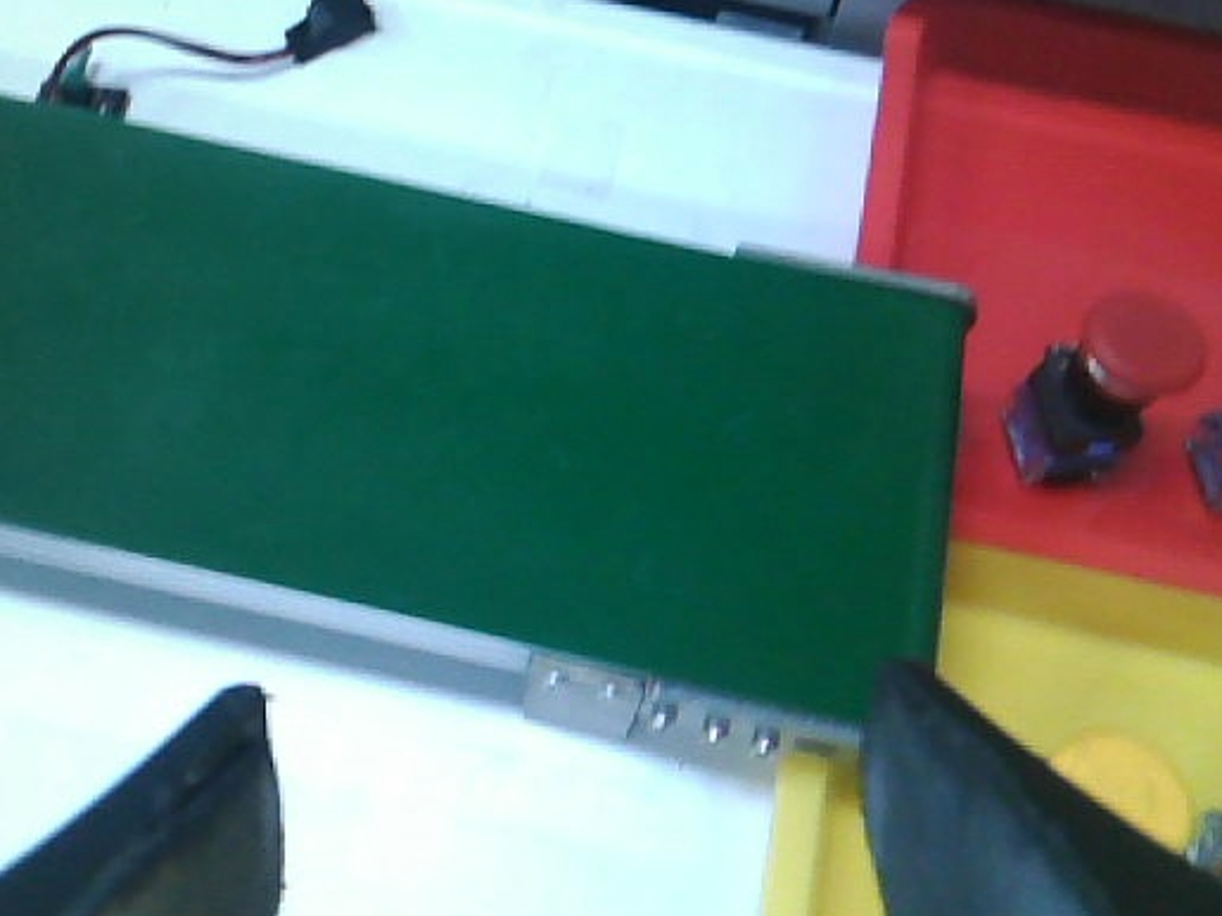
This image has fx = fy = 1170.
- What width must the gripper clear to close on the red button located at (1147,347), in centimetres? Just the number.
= 3.7
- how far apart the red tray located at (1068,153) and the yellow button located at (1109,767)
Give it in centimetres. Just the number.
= 28.8
